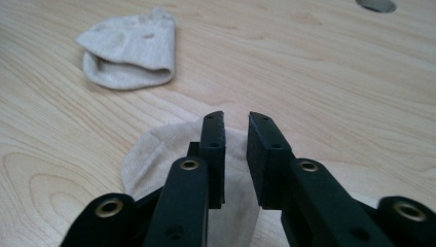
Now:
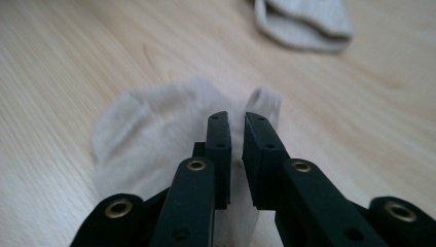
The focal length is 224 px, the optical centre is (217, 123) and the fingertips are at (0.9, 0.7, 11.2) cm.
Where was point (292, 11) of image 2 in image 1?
[114, 58]
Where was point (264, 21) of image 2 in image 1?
[90, 72]
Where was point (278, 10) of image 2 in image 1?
[104, 60]
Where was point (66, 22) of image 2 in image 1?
out of view
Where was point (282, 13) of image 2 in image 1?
[108, 61]
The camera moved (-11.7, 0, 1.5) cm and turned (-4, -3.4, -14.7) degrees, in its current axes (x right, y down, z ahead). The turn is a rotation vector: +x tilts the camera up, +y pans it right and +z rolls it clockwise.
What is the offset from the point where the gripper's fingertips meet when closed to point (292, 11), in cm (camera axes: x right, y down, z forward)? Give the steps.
Match in image 1: (114, 58)
Lens distortion: small
With the camera's turn undone = (114, 58) rotated by (4, 3.4, 14.7) degrees = (149, 20)
Disparity in x = 149 - 292 = -143 px
Pixels from centre = 149 - 217 = -68 px
Depth = (focal length * move right - pixels from centre * move ahead) / disparity = (224 * (-11.7) - (-68) * 1.5) / (-143) = (-2620.8 - (-102)) / (-143) = -2518.8 / (-143) = 17.6 cm
Right of the camera = (x - centre x) * depth / focal length = (292 - 217) * 17.6 / 224 = 5.9 cm
Down from the camera = (y - centre y) * depth / focal length = (11 - 123) * 17.6 / 224 = -8.8 cm
From the fingertips = (right, down, depth) - fingertips = (5.9, -8.8, 17.6) - (0.9, 0.7, 11.2) = (5.0, -9.5, 6.4) cm
Is that point where the fingertips would close? no
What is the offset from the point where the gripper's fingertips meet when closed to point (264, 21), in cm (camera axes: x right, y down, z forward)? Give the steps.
Match in image 1: (90, 72)
Lens distortion: small
With the camera's turn undone = (90, 72) rotated by (4, 3.4, 14.7) degrees = (123, 28)
Disparity in x = 123 - 264 = -141 px
Pixels from centre = 123 - 217 = -94 px
Depth = (focal length * move right - pixels from centre * move ahead) / disparity = (224 * (-11.7) - (-94) * 1.5) / (-141) = (-2620.8 - (-141)) / (-141) = -2479.8 / (-141) = 17.6 cm
Right of the camera = (x - centre x) * depth / focal length = (264 - 217) * 17.6 / 224 = 3.7 cm
Down from the camera = (y - centre y) * depth / focal length = (21 - 123) * 17.6 / 224 = -8.0 cm
From the fingertips = (right, down, depth) - fingertips = (3.7, -8.0, 17.6) - (0.9, 0.7, 11.2) = (2.8, -8.7, 6.4) cm
Is that point where the fingertips would close? no
